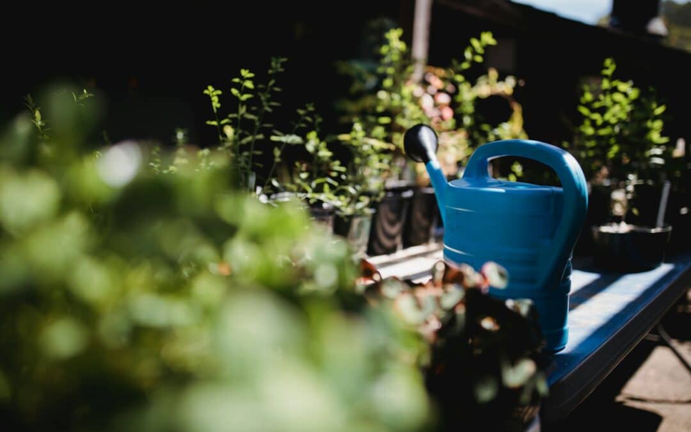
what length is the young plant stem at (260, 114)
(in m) 0.2 m.
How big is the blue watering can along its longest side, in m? 0.4 m.
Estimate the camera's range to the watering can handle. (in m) 1.3 m.
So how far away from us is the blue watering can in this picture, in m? 1.3 m.
